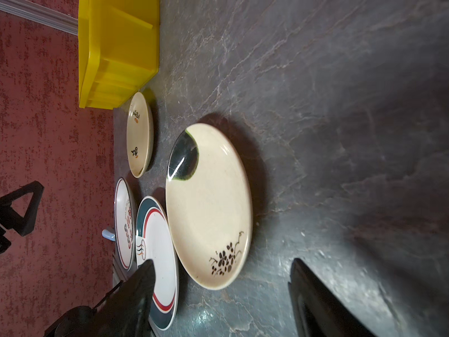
whats the distance gripper tips -> the yellow plastic bin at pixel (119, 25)
Reply in plain English. It measures 32.8 cm.
Tell me whether the plate at pixel (207, 186) is left or right of the end effector. Reply in plain English. Hmm, left.
In the direction the gripper is pointing, how far off is the plate at pixel (207, 186)? Reply in plain English. Around 11.3 cm to go.
